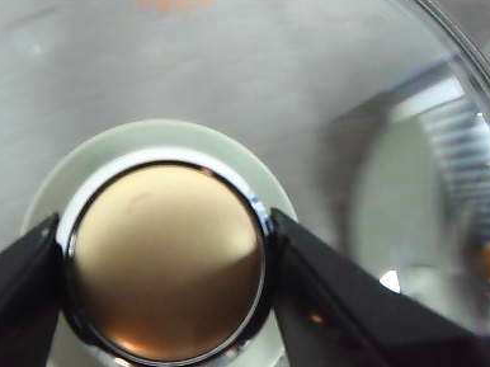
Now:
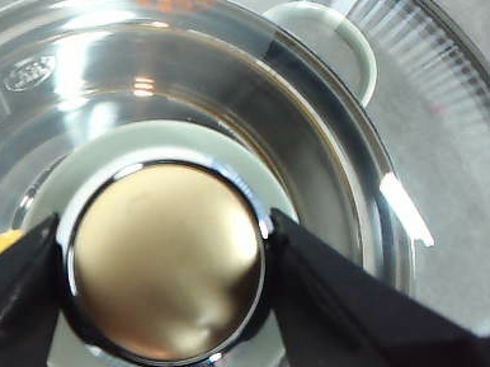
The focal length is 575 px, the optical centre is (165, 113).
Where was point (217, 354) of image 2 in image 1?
moved
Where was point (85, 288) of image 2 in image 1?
moved
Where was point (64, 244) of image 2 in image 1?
moved
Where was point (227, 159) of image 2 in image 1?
moved
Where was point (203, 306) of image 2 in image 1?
moved
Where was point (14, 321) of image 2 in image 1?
on the gripper
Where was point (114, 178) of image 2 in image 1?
moved
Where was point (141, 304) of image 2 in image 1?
moved
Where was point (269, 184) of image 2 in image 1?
moved
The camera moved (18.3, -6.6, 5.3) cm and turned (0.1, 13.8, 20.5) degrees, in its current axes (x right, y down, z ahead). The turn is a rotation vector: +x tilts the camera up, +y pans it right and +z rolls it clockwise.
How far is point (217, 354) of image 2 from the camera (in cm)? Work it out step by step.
In image 1: it moved, so can't triangulate
Depth ≈ 10.5 cm
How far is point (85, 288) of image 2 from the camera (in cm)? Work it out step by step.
In image 1: it moved, so can't triangulate
Depth ≈ 10.6 cm
